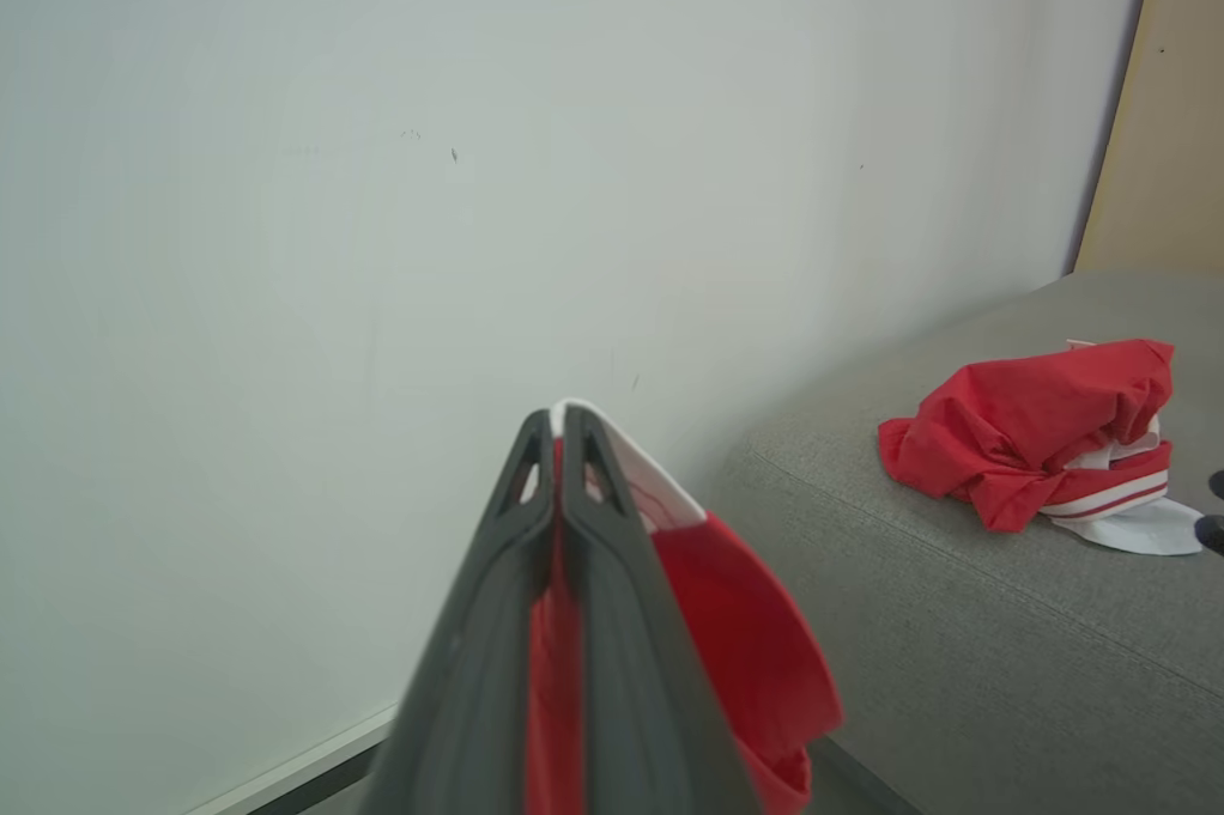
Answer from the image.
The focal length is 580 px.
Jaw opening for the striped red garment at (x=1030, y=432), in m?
It's about 0.109 m across.
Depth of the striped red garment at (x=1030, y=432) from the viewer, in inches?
15.4 in or so.
